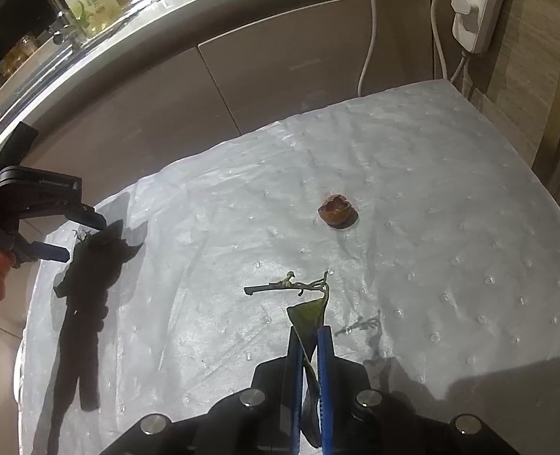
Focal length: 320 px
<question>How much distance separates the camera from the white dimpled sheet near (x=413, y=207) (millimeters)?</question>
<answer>Around 224 mm.</answer>
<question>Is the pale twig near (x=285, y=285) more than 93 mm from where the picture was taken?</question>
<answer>Yes.</answer>
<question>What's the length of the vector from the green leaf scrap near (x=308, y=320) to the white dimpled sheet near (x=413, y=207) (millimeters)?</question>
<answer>Around 139 mm.</answer>
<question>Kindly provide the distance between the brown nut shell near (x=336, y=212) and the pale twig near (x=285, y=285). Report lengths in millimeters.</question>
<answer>Around 64 mm.</answer>
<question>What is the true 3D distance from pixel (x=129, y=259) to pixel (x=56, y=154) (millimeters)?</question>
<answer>Around 261 mm.</answer>
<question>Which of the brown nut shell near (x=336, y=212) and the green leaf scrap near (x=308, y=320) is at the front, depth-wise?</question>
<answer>The green leaf scrap.</answer>
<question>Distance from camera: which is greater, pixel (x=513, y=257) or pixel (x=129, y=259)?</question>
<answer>Pixel (x=129, y=259).</answer>
